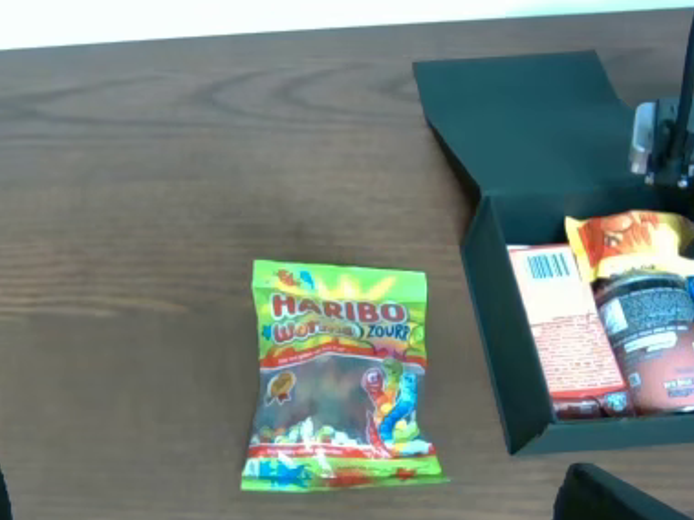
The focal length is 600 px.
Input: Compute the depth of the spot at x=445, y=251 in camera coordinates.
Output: 21 inches.
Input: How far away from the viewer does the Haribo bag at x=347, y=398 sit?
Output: 17 inches.
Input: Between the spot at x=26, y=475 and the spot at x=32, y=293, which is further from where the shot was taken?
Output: The spot at x=32, y=293.
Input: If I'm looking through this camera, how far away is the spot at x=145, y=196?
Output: 21 inches.
